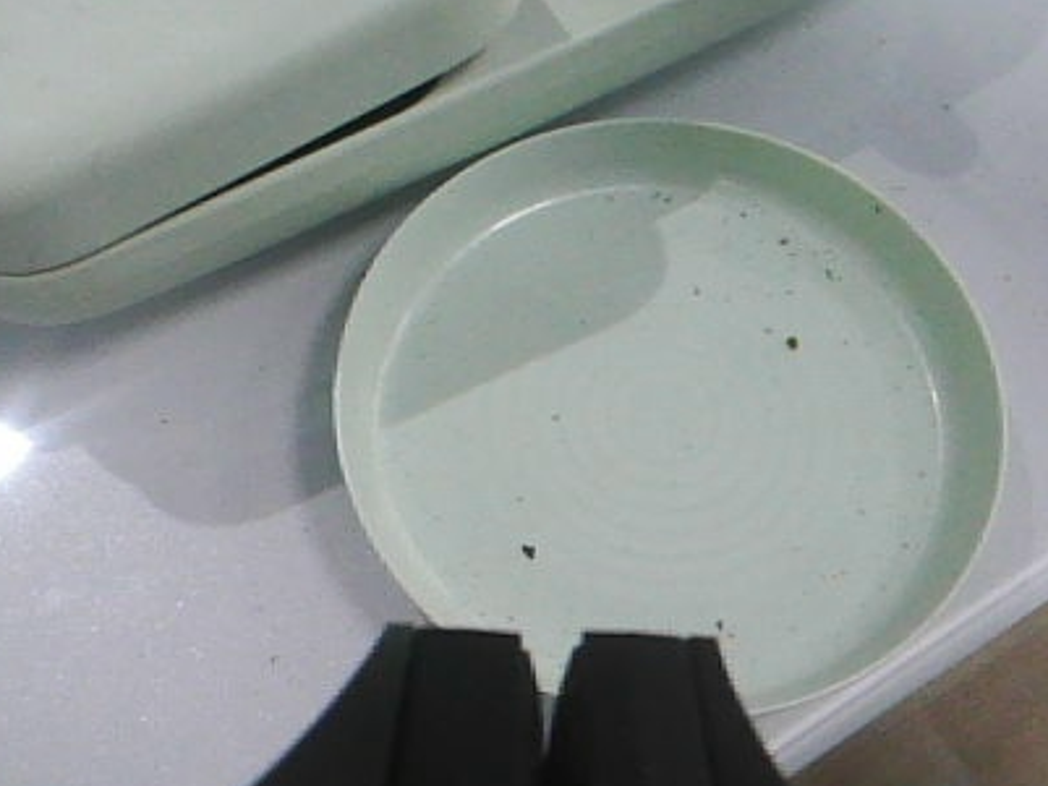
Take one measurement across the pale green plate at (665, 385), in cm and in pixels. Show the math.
Actual size ≈ 18.6 cm
Edge pixels: (338, 381), (1002, 441)
Size in the image = √((1002 - 338)² + (441 - 381)²) = 667 px
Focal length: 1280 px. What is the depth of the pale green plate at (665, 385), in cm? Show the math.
Depth = focal length · actual size / size in the image = 1280 · 18.6 / 667 = 35.7 cm
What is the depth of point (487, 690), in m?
0.101
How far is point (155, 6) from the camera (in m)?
0.303
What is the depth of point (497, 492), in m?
0.362
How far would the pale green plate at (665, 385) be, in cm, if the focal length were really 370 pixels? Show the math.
Depth = focal length · actual size / size in the image = 370 · 18.6 / 667 = 10.3 cm
